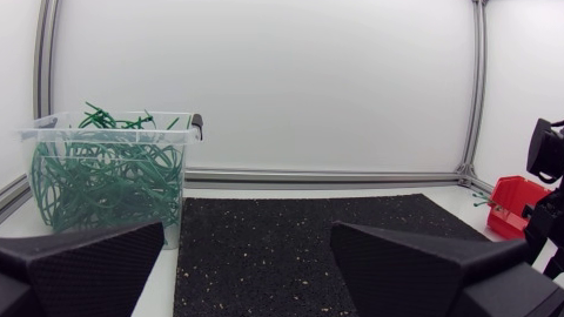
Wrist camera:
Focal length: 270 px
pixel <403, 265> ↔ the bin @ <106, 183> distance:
34 cm
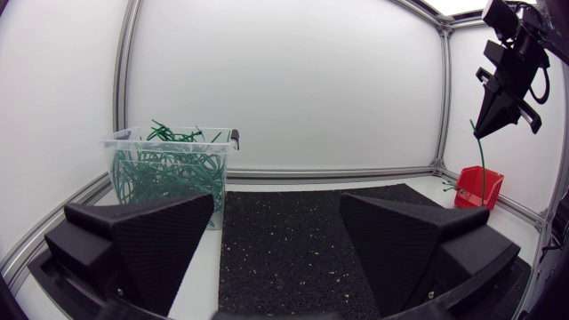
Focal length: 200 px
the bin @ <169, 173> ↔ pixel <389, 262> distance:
34 cm
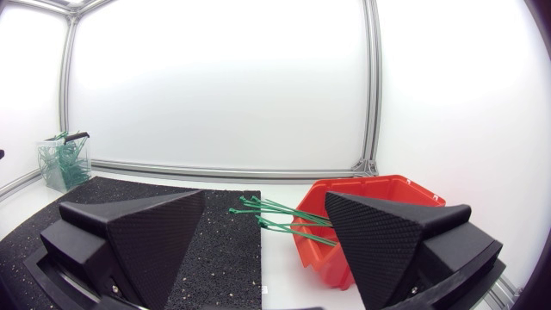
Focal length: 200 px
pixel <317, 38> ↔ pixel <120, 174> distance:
85 cm
